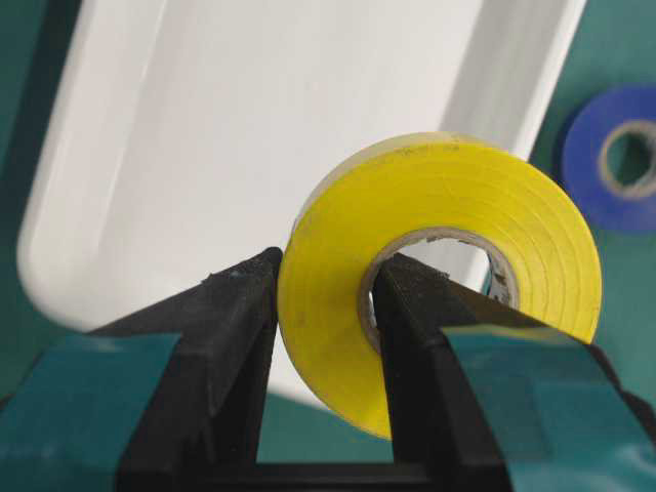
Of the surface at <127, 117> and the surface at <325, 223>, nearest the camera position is the surface at <325, 223>.
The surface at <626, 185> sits 35.0 cm from the camera.
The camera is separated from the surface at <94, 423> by 7.7 cm.
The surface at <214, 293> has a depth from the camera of 12.0 cm.
